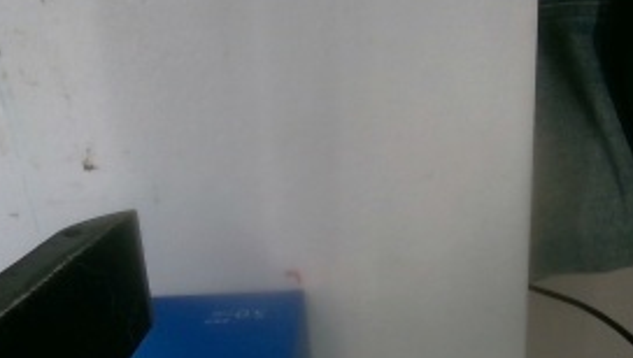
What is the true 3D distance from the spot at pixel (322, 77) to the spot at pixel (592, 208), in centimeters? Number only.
23.1

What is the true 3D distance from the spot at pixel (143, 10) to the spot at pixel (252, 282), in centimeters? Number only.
16.6

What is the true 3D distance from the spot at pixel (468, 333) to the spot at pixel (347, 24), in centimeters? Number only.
20.3

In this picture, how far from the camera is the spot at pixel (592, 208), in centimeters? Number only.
36.3

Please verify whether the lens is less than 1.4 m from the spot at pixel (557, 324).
Yes

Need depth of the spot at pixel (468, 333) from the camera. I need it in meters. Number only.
0.314

